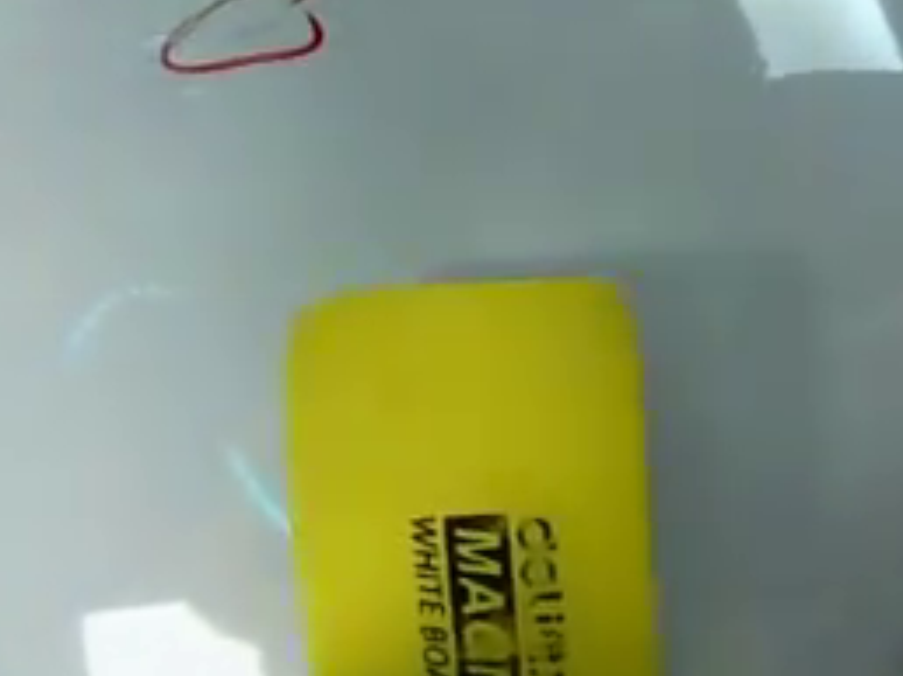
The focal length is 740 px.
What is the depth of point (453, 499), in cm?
8.9
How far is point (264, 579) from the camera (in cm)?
12.3
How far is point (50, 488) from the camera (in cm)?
12.4
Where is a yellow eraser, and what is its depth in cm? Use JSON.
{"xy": [463, 411], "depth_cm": 9.0}
